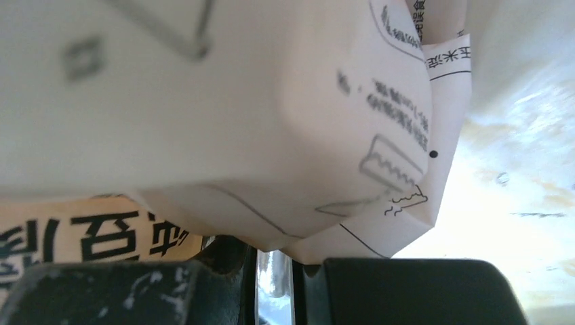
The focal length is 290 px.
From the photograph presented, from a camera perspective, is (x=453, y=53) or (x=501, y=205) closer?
(x=453, y=53)

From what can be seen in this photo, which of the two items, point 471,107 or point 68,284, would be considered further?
point 471,107

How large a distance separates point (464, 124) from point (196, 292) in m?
0.116

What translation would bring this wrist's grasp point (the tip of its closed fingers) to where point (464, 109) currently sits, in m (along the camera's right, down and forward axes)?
(0.066, -0.040, -0.047)

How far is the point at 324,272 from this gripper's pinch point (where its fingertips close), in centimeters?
11.4

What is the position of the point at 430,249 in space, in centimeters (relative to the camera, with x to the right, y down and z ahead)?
(8.8, 5.2, 17.9)

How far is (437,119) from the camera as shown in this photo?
0.107 m

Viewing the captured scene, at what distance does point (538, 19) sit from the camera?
3.13 inches

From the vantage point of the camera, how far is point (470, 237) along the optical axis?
152 millimetres

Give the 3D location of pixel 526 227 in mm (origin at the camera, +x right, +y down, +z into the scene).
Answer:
(105, 28, 128)

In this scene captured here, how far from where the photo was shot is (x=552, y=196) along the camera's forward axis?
0.365 feet

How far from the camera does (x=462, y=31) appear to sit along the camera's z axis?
0.090 metres

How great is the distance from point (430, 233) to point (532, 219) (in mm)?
53

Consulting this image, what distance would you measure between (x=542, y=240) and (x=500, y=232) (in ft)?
0.049

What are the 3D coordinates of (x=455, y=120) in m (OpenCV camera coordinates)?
(0.060, -0.016, 0.105)

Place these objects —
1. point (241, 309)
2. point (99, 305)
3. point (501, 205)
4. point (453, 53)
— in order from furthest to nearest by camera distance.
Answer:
point (501, 205)
point (453, 53)
point (241, 309)
point (99, 305)

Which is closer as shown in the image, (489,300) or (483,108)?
(489,300)

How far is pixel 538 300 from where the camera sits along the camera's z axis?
0.155m

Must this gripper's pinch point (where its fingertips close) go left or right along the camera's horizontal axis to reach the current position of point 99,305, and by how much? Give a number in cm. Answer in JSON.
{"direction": "left", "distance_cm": 1.6}

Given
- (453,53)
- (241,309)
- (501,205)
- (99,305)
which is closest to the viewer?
(99,305)

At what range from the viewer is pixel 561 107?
9.0 centimetres

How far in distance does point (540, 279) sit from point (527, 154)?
8.1 cm

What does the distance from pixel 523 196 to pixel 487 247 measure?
0.044 meters

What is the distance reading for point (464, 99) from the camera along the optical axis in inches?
3.95

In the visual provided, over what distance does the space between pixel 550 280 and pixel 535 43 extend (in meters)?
0.121

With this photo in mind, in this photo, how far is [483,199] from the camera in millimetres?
131
